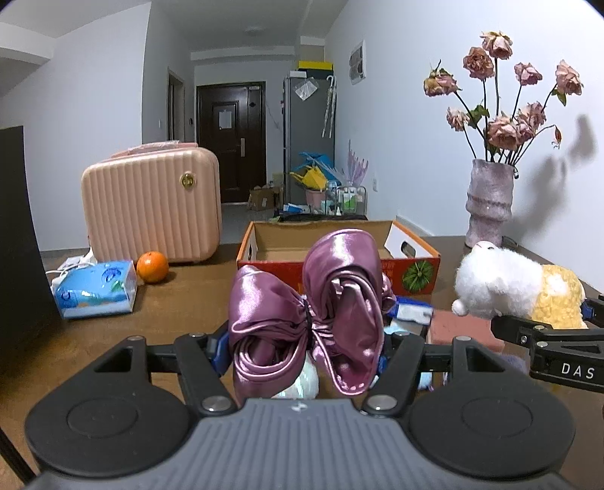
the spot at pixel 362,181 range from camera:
2.20 meters
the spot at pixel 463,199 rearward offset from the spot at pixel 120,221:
0.52 meters
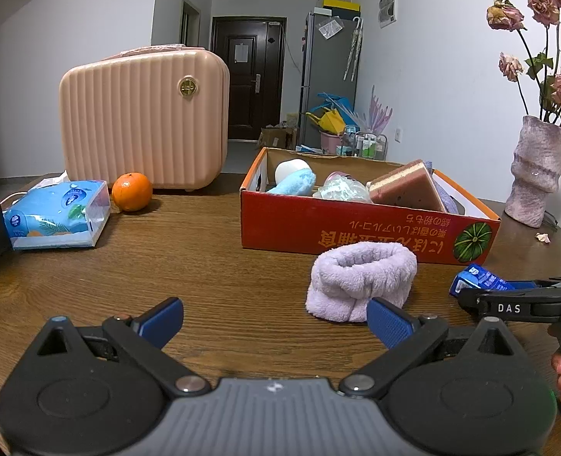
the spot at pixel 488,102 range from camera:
0.82 meters
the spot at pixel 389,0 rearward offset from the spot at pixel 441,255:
1.26 meters
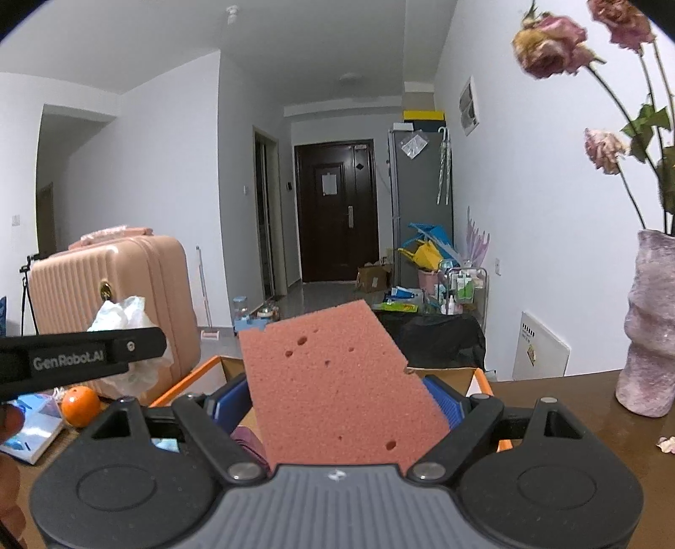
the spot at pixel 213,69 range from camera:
2.06 meters
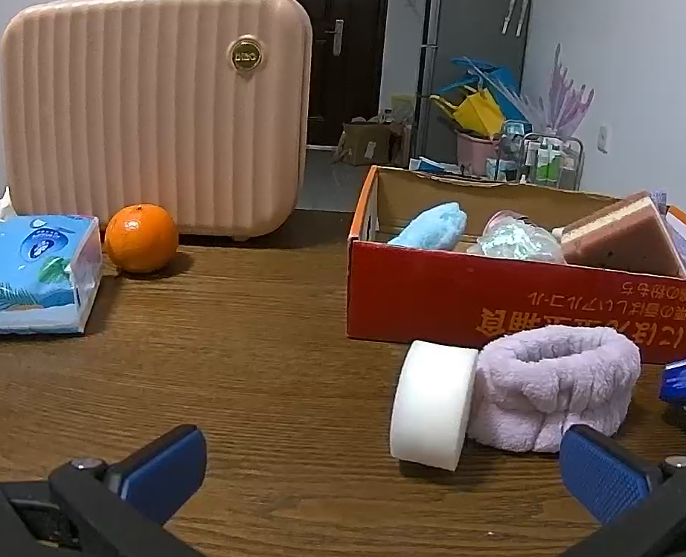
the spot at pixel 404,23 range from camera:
4.35 meters
